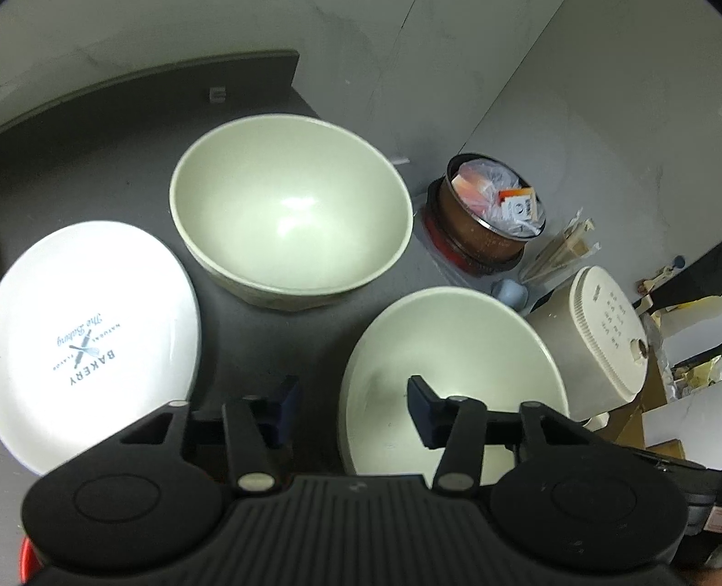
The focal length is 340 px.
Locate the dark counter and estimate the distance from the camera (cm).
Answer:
(109,171), 23.2 cm

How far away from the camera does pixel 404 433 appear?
0.192 meters

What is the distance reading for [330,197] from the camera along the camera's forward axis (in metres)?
0.250

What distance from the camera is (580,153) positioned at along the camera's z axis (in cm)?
56.1

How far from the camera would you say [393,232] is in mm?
207

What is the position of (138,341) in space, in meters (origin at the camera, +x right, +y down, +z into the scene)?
(-0.137, 0.029, 0.177)

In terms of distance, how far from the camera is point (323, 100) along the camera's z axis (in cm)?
44.0

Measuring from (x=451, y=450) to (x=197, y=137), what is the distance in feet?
1.098

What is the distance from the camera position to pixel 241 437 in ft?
0.244

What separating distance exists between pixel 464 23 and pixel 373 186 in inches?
17.32

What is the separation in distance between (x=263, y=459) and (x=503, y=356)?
17.2cm

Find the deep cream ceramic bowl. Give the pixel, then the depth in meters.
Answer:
[291, 226], 0.255 meters

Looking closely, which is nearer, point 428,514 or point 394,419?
point 428,514

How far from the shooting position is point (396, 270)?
0.909 feet

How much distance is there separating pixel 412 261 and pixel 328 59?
312 millimetres

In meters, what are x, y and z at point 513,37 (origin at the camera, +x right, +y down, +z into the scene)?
(0.301, -0.503, 0.477)

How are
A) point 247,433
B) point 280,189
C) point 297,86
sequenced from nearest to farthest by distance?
point 247,433
point 280,189
point 297,86

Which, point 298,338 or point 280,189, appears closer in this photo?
point 298,338

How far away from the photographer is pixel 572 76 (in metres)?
0.492
